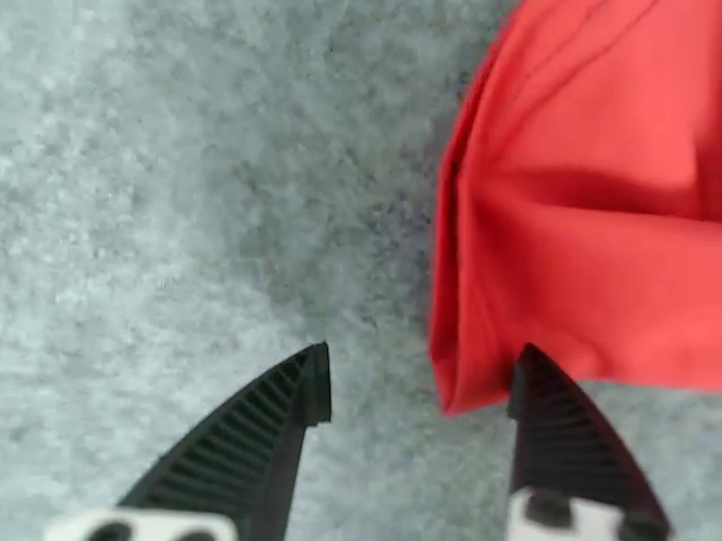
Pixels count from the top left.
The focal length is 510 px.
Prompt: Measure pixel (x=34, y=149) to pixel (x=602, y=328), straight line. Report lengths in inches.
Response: 5.8 inches.

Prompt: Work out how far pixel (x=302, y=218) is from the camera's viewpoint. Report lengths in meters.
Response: 0.127 meters.

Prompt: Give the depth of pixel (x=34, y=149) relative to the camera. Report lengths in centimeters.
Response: 12.6 centimeters.

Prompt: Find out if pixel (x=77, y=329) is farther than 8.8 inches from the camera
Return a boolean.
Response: False

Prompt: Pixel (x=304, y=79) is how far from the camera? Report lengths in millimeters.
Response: 119 millimeters.

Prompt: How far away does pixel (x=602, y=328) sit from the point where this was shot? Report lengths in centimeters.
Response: 12.4 centimeters.

